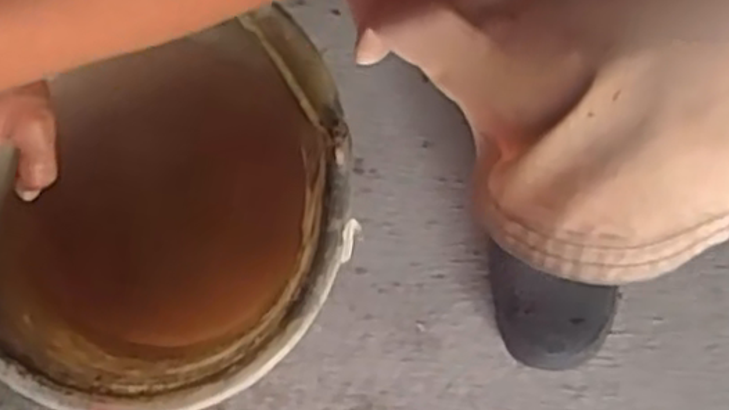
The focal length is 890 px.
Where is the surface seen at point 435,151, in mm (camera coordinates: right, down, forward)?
(65, -49, 813)

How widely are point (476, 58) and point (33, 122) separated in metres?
0.351

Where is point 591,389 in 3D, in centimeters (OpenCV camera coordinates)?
(19.5, 15.8, 79.6)

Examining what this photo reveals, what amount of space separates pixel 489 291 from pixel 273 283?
0.193 metres

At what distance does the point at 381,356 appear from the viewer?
0.790 metres

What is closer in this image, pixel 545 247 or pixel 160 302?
pixel 545 247

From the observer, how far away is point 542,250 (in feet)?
0.989

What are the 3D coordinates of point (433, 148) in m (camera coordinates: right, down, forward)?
(0.062, -0.052, 0.813)

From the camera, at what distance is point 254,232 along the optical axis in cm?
77.0

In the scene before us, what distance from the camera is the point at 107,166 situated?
0.769 metres

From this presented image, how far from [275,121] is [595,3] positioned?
1.862ft

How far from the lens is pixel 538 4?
0.278 metres

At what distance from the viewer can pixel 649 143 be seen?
27.2cm

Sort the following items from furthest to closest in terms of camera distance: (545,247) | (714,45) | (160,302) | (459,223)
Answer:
(459,223)
(160,302)
(545,247)
(714,45)

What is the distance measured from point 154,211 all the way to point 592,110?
56.0 cm

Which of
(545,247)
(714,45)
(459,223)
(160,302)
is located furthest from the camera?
(459,223)

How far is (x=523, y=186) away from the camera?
296 millimetres

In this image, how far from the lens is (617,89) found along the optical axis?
0.872 feet

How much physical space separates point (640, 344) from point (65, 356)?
1.596 ft

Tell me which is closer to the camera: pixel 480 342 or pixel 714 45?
pixel 714 45

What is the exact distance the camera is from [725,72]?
264 mm

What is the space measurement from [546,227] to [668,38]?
7.2 cm
